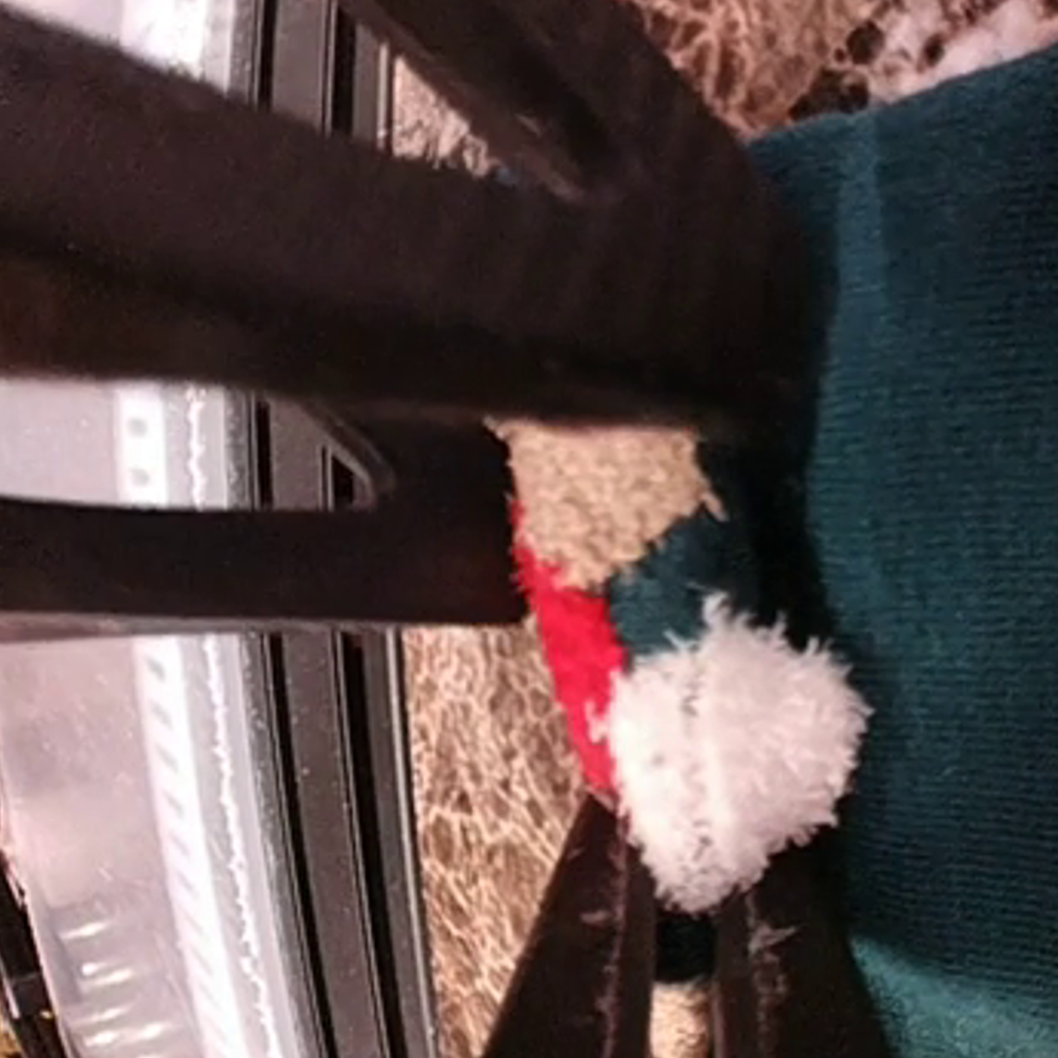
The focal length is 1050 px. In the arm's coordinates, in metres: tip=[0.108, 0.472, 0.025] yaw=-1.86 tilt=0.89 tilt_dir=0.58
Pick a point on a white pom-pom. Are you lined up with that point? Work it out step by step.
White pom-pom: pixel (731, 728)
Where the gripper would land if lowered straight down: (752, 825)
Error right in the picture ≈ 0.007 m
Error up in the picture ≈ 0.014 m
Picture right, in the arm's axes = (cos(yaw), sin(yaw)) = (cos(-1.86), sin(-1.86)) = (-0.285, -0.958)
Picture up, in the arm's axes = (-sin(yaw), cos(yaw)) = (0.958, -0.285)
Move = error right * picture right + error up * picture up = 0.007 * (-0.285, -0.958) + 0.014 * (0.958, -0.285) = (0.011, -0.011) m
Target = tip + move = (0.108, 0.472) + (0.011, -0.011) = (0.119, 0.461) m
Length of the move = sqrt(0.011^2 + (-0.011)^2) = 0.016 m
Lined up (within 0.02 m)? 0.016 < 0.02, so yes
